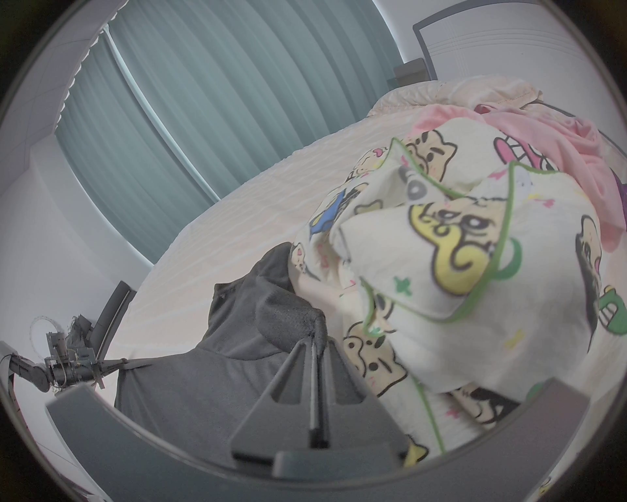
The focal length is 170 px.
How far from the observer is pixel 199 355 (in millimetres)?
144

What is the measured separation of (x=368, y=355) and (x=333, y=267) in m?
0.07

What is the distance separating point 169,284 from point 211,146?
1157 mm

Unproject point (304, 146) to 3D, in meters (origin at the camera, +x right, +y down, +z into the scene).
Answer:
(-0.066, -0.776, 1.131)

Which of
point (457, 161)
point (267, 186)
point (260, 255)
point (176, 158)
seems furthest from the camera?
point (176, 158)

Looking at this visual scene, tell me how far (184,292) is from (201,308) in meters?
0.13

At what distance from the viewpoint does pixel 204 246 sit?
45.4cm

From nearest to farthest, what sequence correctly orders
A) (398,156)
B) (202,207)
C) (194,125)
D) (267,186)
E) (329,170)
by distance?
(398,156)
(329,170)
(267,186)
(194,125)
(202,207)

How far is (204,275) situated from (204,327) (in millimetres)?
150

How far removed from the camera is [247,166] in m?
1.19

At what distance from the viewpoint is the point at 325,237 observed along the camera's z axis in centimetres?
12.2

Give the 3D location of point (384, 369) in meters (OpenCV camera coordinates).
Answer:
(0.039, 0.065, 0.078)

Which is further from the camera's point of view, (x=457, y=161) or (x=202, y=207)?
(x=202, y=207)

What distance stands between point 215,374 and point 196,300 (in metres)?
0.18

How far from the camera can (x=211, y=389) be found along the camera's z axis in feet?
0.36

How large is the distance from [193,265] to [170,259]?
462 mm

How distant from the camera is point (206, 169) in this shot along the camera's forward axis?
1.16 metres

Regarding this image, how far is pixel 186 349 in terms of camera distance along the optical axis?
184mm

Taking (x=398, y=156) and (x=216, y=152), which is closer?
(x=398, y=156)

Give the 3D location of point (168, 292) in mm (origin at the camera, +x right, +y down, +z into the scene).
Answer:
(-396, 114, 370)

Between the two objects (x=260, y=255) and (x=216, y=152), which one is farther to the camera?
(x=216, y=152)

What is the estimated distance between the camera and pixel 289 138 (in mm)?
1078

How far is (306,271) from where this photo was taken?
148 mm
